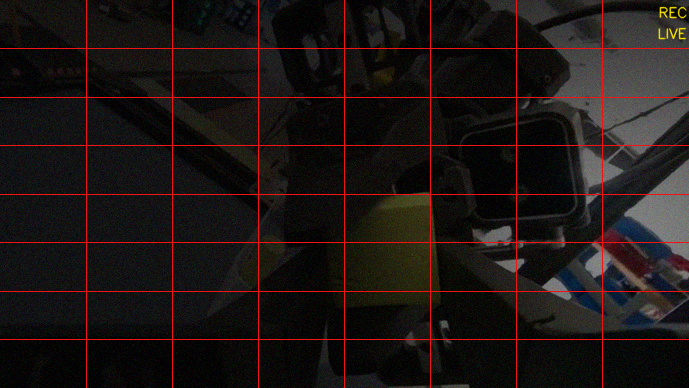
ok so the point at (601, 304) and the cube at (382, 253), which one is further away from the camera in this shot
point at (601, 304)
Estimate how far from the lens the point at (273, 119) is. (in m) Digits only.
3.360
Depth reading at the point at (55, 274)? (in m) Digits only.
0.289
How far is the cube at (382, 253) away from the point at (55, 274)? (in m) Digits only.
0.323
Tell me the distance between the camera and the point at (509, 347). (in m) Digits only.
0.064
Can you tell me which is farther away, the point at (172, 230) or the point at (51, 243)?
point at (172, 230)
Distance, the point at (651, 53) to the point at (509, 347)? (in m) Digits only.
4.871
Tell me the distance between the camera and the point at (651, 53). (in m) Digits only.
3.528
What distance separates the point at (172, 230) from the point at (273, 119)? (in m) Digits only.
3.098
